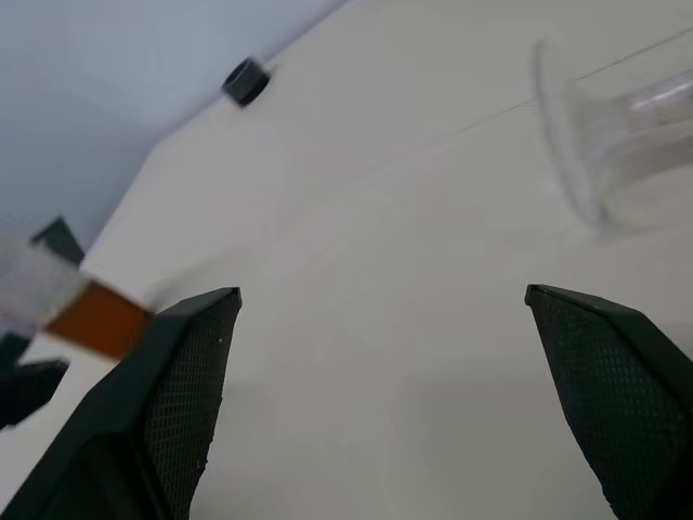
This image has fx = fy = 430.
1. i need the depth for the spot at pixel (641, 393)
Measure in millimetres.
64 mm
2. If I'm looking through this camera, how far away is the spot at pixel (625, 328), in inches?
2.8 in
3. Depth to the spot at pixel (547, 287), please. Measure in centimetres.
9.6 cm
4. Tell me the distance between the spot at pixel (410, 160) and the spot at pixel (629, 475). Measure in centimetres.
22.4 cm
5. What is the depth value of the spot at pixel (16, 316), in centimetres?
31.3 cm
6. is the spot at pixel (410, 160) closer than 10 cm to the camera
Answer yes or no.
No
